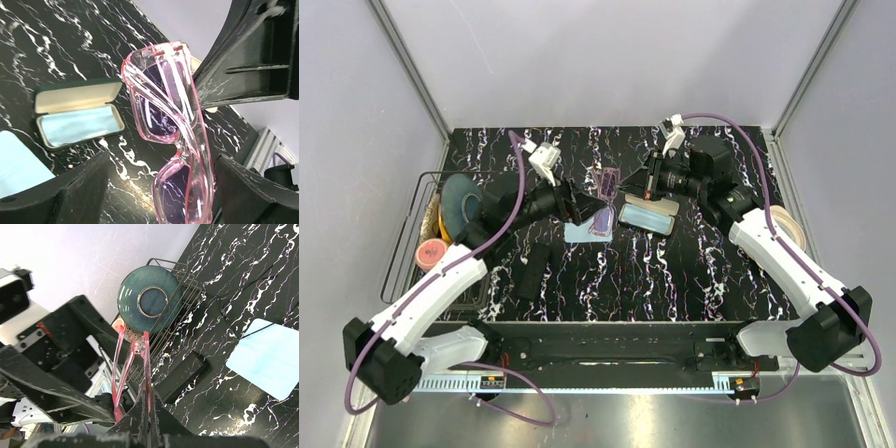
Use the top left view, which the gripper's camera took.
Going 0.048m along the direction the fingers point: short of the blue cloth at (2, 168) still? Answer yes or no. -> Yes
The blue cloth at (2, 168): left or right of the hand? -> Left
